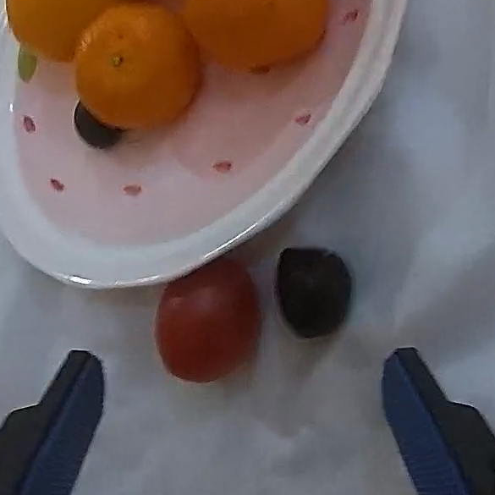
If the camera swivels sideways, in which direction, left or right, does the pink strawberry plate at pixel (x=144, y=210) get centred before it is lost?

left

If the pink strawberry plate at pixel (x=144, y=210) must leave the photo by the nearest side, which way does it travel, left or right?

left

